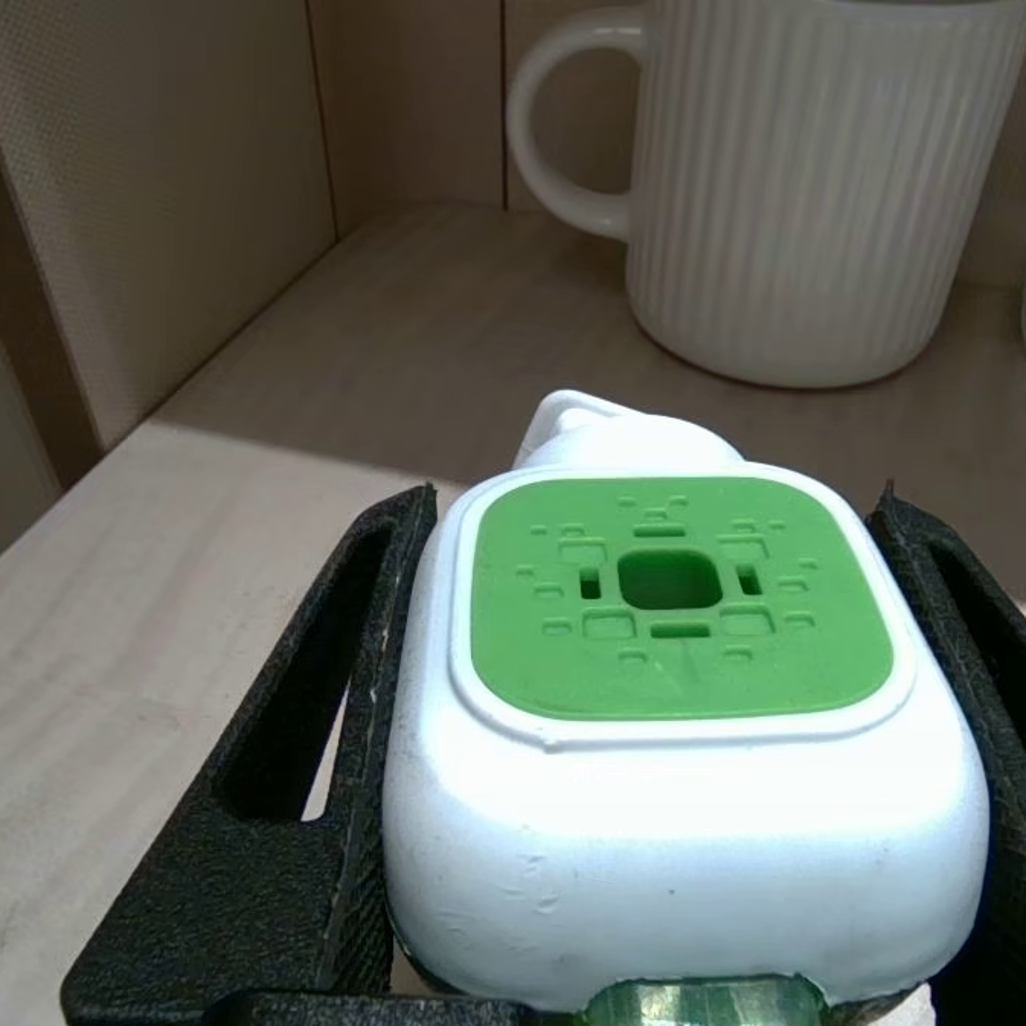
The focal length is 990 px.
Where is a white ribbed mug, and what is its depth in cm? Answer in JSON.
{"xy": [820, 112], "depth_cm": 21.1}
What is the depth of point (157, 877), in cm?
7.1
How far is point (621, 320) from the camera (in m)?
0.28
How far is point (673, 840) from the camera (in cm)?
6.8
